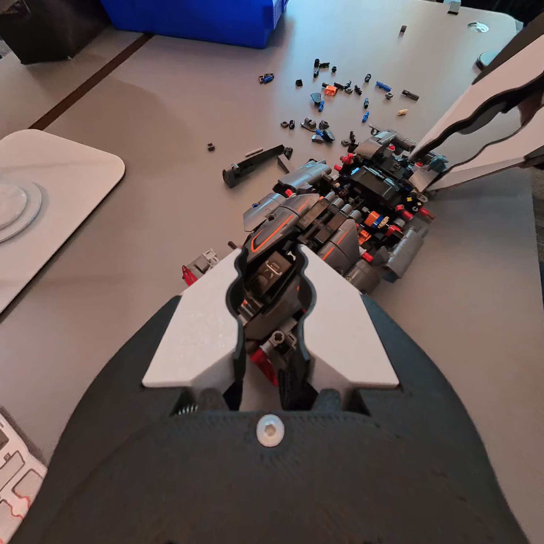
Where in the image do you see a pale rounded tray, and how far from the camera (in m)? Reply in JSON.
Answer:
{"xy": [73, 182], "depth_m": 0.252}

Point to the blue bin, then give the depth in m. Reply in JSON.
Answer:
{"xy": [191, 20], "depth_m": 0.357}

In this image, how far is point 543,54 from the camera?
16.1cm

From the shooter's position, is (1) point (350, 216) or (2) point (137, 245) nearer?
(1) point (350, 216)

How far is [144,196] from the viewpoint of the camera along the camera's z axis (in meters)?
0.25

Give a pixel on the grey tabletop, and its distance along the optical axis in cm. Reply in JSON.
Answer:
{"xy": [147, 206], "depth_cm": 24.4}

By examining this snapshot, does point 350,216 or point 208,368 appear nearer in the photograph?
point 208,368

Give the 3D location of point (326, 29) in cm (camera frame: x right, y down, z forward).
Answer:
(9.6, -42.8, 40.2)

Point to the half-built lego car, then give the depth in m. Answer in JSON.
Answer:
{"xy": [338, 212], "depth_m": 0.165}

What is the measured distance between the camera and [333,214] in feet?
0.54

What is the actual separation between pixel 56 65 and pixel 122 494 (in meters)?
0.56

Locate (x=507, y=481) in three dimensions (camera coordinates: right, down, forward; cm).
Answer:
(16.0, 14.2, 15.5)

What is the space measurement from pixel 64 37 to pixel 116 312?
44.3 centimetres

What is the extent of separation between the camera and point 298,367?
0.07 m

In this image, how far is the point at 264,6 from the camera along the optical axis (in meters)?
0.32

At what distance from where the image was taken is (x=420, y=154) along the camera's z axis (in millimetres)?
222

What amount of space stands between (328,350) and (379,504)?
0.04 meters

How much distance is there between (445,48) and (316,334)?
1.863 feet

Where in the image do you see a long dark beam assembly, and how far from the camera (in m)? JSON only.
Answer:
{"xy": [253, 165], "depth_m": 0.263}

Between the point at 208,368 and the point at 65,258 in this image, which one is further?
the point at 65,258

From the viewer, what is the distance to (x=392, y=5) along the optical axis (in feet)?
1.44

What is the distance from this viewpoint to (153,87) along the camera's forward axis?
328mm
